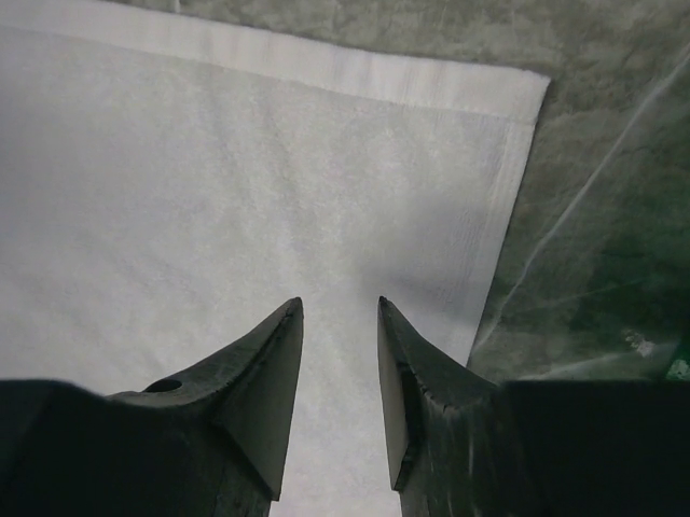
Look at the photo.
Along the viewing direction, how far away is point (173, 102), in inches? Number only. 7.0
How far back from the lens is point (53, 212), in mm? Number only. 210
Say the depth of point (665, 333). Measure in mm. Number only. 160
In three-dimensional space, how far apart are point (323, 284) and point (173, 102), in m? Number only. 0.101
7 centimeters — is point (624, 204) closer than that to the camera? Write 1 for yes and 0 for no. 0
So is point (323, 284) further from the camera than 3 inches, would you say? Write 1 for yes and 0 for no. 1
